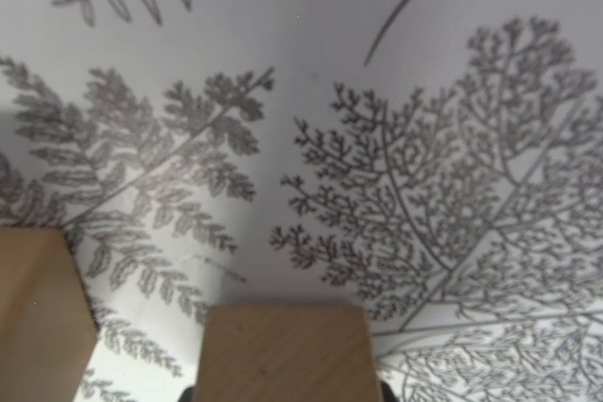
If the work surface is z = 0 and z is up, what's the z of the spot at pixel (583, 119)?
It's 0.0 cm up.
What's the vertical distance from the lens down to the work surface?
The camera is at 6.1 cm.
